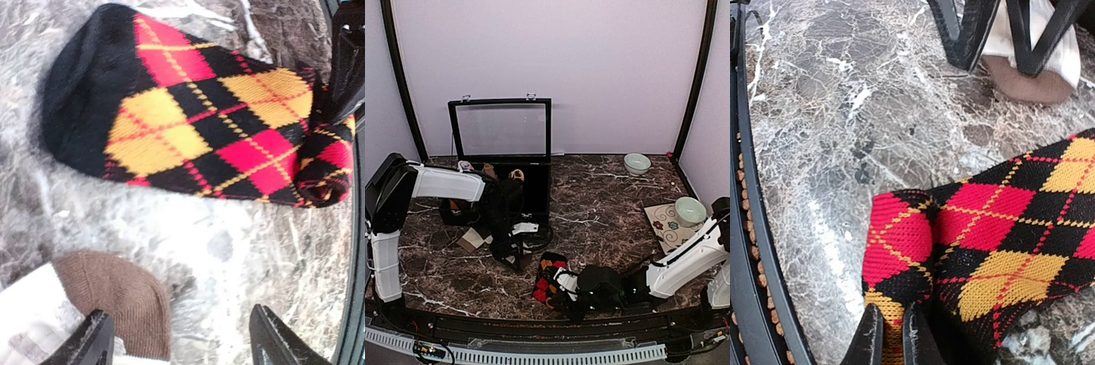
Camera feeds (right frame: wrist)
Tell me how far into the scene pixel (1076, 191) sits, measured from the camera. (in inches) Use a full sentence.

Pixel (1076, 191) appears at a camera distance of 4.3 in.

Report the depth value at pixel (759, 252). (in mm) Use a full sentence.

Relative to the camera, pixel (759, 252) sits at a depth of 124 mm.

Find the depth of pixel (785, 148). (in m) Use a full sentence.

The distance from the camera to pixel (785, 148) is 0.153 m.

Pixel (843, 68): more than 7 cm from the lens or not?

Yes

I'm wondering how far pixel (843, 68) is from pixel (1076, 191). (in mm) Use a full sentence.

The segment joining pixel (1076, 191) and pixel (843, 68) has a length of 174 mm.

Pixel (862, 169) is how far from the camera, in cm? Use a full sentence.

Pixel (862, 169) sits 14.0 cm from the camera.

